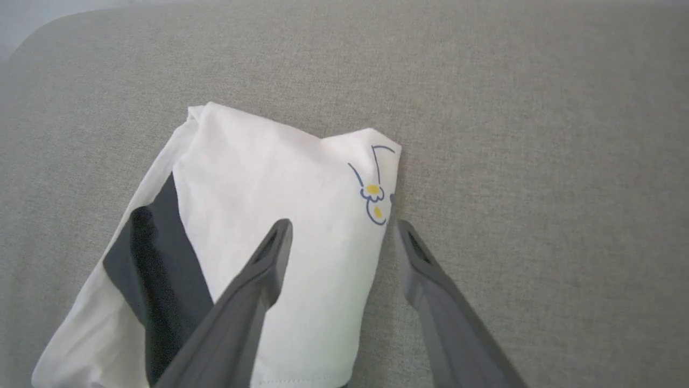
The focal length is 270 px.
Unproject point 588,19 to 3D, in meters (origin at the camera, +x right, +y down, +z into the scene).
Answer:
(0.212, -0.149, 0.214)

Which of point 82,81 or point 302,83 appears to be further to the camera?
point 82,81

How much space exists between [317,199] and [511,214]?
0.12m

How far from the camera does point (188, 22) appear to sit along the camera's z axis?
296 mm

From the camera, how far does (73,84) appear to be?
286 mm

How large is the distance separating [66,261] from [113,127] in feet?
0.40

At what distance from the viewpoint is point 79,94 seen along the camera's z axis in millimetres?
275

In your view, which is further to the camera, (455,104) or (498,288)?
(455,104)

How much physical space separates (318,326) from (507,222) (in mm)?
129

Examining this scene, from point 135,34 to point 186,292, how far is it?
326mm

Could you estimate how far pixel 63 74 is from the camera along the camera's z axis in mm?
302

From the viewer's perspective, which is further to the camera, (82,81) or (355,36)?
(82,81)

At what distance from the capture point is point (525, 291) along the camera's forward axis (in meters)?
0.15

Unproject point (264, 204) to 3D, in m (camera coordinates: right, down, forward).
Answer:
(-0.048, 0.007, 0.167)

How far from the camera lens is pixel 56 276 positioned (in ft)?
0.67

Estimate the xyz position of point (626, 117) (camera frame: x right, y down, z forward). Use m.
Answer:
(0.202, -0.054, 0.178)

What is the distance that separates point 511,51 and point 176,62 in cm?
31.0

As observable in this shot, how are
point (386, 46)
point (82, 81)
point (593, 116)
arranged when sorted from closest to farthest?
point (593, 116) < point (386, 46) < point (82, 81)

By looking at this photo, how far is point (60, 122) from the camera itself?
263mm

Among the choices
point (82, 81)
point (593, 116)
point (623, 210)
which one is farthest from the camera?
point (82, 81)

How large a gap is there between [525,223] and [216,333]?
0.17 m

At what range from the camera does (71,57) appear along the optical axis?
0.32m

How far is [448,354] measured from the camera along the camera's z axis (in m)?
0.06
